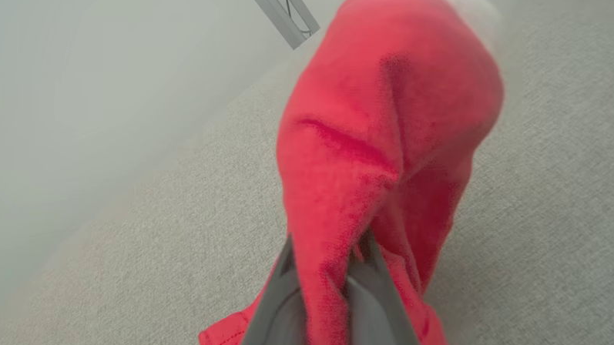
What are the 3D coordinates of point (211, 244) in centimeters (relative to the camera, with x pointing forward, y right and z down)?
(32.3, -8.0, 6.1)

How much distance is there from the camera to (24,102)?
68.2 cm

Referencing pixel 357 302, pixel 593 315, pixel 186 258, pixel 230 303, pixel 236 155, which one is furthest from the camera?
pixel 236 155

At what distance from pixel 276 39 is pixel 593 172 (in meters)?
0.623

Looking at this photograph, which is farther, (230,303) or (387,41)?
(230,303)

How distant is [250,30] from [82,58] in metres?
0.290

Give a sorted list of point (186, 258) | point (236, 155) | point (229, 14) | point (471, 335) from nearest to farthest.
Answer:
point (471, 335)
point (186, 258)
point (236, 155)
point (229, 14)

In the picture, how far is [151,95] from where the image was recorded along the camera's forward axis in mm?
723

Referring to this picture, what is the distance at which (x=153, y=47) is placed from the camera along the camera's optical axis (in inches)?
26.87

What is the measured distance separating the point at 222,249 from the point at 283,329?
0.252 metres

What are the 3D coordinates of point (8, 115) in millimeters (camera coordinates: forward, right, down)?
(689, -525, -99)

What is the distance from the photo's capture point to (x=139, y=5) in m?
0.644

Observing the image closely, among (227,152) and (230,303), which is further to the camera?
(227,152)

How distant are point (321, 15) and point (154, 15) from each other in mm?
290

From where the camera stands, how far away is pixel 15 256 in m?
0.837

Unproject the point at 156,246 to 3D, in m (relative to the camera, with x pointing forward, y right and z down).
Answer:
(0.379, -0.148, 0.073)

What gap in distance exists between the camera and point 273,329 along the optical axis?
6.8 centimetres

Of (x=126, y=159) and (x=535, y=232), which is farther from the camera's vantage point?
(x=126, y=159)

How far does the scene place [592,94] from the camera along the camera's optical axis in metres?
0.215

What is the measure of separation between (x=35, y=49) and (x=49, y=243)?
16.57 inches

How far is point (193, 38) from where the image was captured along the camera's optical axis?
68.8 centimetres

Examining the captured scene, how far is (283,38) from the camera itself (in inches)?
28.34

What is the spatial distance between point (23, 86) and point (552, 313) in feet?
2.653
